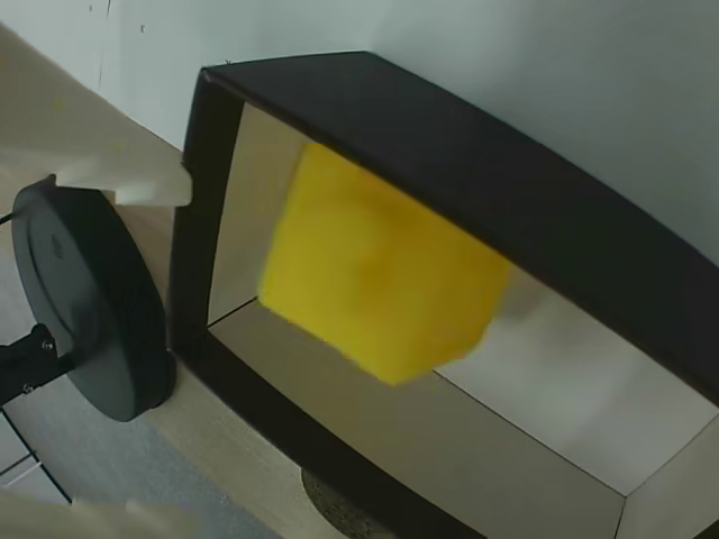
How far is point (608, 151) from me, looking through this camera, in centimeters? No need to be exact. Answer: 11 cm
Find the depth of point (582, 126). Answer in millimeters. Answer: 110 mm
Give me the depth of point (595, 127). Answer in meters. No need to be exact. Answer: 0.11 m
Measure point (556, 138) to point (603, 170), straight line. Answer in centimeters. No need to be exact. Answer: 2 cm
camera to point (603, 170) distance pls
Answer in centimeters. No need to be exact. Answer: 11 cm
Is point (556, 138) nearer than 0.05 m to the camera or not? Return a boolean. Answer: false
